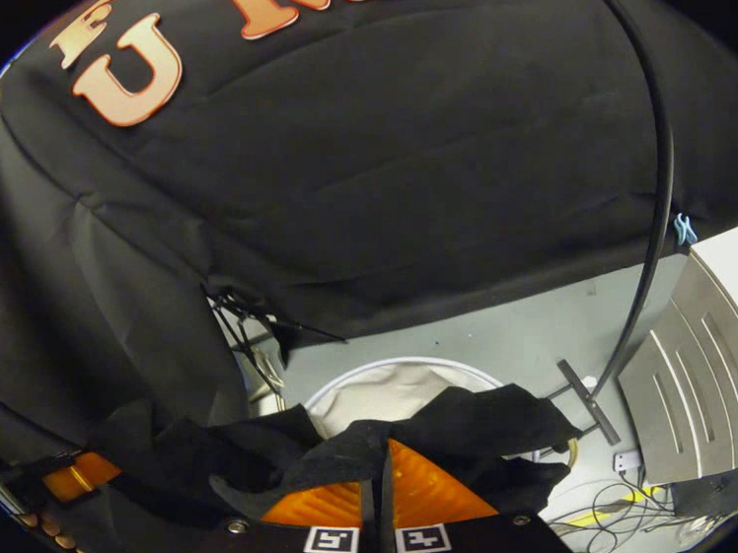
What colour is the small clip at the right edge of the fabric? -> Light blue
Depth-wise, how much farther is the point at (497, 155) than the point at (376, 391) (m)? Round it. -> 0.09
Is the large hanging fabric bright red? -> No, the large hanging fabric is black.
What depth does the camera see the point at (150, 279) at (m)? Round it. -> 0.81
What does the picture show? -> A wide-angle view from above a gripper with orange fingers and black-and-white markers shows black fabric with letters on it, a pale round container, a grey floor and some cables.
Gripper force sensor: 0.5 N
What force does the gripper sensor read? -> The gripper force sensor reads 0.5 N.
